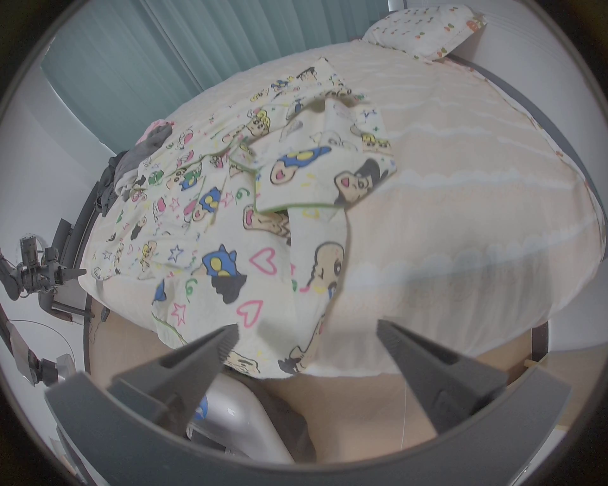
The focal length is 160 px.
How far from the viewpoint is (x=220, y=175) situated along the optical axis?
0.19 m

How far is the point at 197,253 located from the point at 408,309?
196 mm

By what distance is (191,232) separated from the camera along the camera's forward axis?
0.17m

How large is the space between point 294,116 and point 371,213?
7.56 inches

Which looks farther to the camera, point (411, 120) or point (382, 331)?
point (411, 120)

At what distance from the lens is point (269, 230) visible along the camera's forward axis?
14.0 cm

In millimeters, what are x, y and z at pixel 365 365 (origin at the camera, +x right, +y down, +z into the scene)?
(42, 84, 92)

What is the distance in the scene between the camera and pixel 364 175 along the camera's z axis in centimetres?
13.0

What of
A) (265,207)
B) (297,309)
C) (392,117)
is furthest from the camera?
(392,117)

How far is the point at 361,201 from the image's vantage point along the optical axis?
0.422 ft

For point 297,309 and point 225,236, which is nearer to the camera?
point 297,309

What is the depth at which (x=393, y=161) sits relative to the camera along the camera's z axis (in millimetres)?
133

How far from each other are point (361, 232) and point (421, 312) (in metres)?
0.07

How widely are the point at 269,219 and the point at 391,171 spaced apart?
0.12 meters

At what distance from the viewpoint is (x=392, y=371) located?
8.7 centimetres

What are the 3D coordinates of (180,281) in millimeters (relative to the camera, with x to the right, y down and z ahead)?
(-132, 41, 147)

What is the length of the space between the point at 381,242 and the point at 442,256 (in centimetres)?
4.8

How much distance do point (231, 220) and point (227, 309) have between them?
3.39 inches

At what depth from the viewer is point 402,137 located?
0.473 ft

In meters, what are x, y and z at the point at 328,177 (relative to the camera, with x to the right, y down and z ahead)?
(0.020, -0.053, 0.124)

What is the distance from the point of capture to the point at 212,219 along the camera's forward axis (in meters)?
0.17

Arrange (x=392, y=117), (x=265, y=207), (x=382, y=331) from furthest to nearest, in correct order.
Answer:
(x=392, y=117)
(x=265, y=207)
(x=382, y=331)

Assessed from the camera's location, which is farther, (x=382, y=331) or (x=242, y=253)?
(x=242, y=253)
